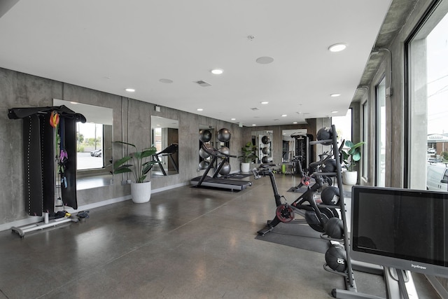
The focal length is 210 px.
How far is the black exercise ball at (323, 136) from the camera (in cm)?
258.6
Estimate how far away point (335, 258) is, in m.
2.38
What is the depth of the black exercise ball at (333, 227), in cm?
244.5
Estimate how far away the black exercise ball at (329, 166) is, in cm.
262.9
